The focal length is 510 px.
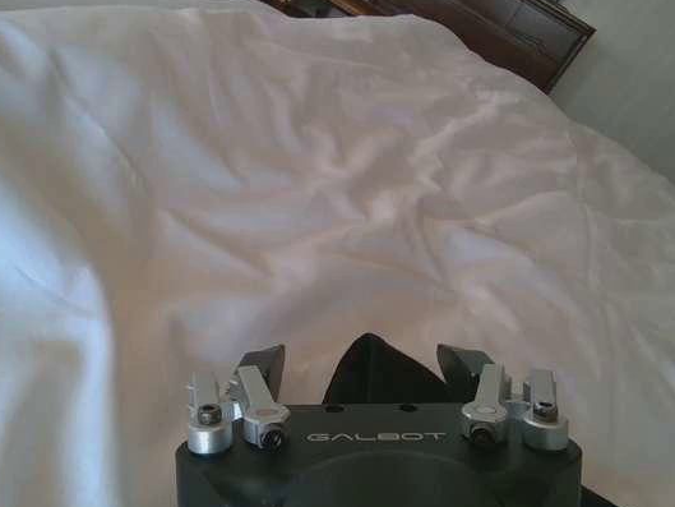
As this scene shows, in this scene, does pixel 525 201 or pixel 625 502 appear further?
pixel 525 201

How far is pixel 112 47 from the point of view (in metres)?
0.293

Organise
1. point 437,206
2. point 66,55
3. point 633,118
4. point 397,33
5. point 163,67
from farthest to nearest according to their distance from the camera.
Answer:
point 633,118
point 397,33
point 437,206
point 163,67
point 66,55

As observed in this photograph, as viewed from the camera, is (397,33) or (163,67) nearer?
(163,67)

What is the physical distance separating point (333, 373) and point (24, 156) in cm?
16.8

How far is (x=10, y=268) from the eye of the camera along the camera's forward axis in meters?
0.186

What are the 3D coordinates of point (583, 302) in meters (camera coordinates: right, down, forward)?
(0.197, 0.039, 0.404)

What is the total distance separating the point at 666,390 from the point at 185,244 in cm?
35.6

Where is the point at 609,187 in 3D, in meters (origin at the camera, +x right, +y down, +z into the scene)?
(0.452, -0.110, 0.835)

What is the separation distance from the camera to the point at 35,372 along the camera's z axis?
168mm

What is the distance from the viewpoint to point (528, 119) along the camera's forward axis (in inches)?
36.41

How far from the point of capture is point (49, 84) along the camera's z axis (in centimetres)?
24.8

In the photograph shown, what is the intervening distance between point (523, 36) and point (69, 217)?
2.939m

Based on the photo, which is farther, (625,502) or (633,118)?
(633,118)

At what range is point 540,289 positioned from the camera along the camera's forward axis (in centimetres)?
38.4

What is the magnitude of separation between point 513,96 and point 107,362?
3.502 feet

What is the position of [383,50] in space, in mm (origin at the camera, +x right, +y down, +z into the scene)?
(71, -312, 769)

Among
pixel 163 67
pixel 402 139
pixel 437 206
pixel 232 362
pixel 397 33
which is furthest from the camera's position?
pixel 397 33

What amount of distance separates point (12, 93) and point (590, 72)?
345.2cm

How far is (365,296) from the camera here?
28.8cm

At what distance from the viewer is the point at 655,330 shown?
0.448 m

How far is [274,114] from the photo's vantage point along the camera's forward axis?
1.305 feet

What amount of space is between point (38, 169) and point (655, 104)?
3.566 metres
